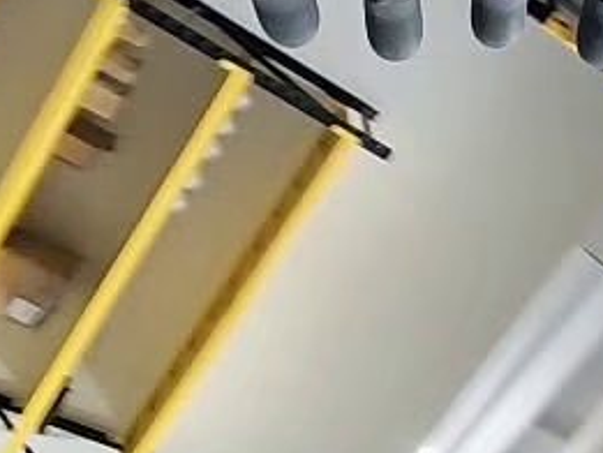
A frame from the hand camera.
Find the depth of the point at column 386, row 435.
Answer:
Looks like 224 centimetres.
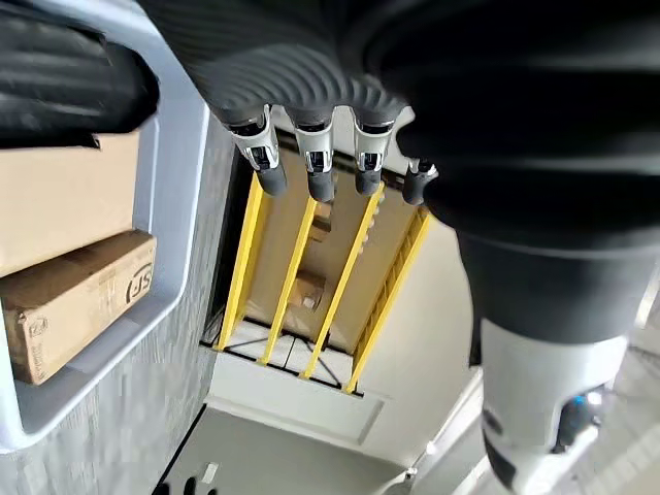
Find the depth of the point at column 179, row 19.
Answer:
Looks like 7 centimetres.
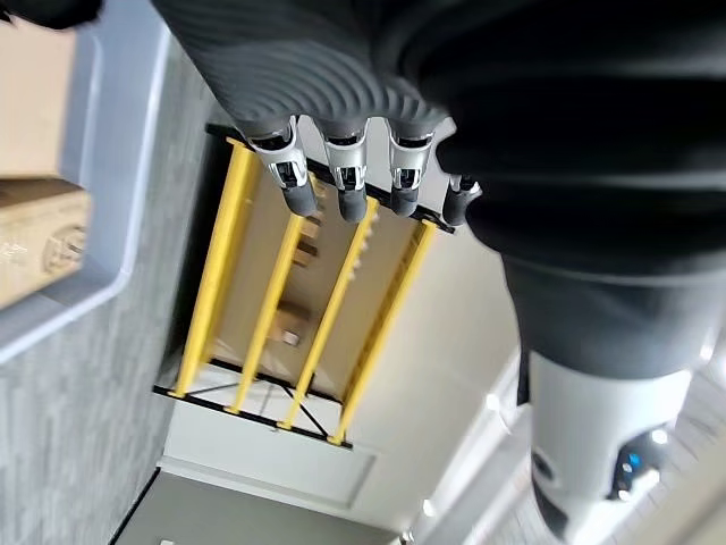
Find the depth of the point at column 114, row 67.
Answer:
Looks like 47 centimetres.
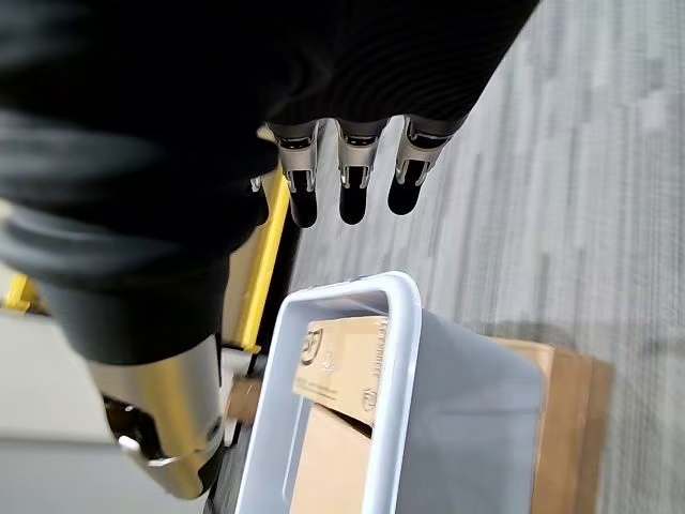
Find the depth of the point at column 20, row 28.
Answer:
Looks like 4 centimetres.
